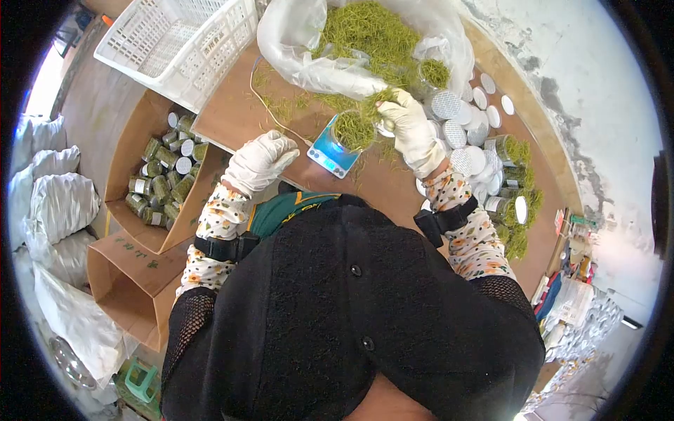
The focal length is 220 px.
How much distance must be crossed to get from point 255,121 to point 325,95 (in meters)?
0.181

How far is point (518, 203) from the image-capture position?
1.603 ft

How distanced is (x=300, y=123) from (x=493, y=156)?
0.563m

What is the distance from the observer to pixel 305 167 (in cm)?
50.6

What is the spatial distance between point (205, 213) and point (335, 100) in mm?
394

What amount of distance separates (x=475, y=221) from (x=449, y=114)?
1.193ft

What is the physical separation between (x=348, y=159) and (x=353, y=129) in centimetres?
13.2

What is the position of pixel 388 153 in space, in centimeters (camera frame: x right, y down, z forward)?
(12.7, -13.8, 53.8)

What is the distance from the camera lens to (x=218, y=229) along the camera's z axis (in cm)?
28.5

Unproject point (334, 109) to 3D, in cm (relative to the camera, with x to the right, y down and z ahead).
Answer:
(-1.3, -23.8, 49.3)

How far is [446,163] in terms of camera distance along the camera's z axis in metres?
0.308

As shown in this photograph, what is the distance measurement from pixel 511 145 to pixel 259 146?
66.6 centimetres

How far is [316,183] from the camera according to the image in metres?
0.516

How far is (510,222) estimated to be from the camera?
19.79 inches

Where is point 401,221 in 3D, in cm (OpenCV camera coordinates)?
(16.8, 4.0, 57.1)

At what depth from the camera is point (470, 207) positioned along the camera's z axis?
0.317m

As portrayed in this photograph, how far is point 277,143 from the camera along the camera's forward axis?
1.060ft

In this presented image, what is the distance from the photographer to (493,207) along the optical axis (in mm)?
549
